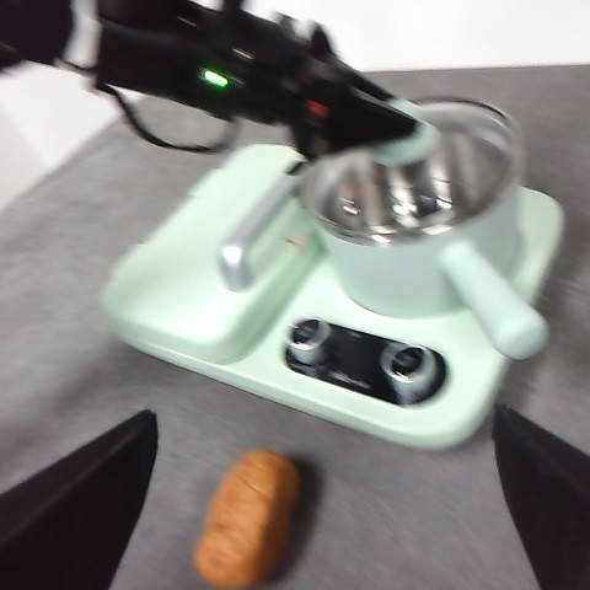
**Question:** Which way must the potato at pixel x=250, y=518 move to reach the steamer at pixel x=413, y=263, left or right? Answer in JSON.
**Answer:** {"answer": "right"}

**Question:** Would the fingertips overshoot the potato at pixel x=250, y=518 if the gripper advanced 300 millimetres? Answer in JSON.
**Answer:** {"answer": true}

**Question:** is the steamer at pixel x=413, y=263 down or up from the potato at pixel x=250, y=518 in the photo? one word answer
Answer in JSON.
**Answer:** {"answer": "up"}

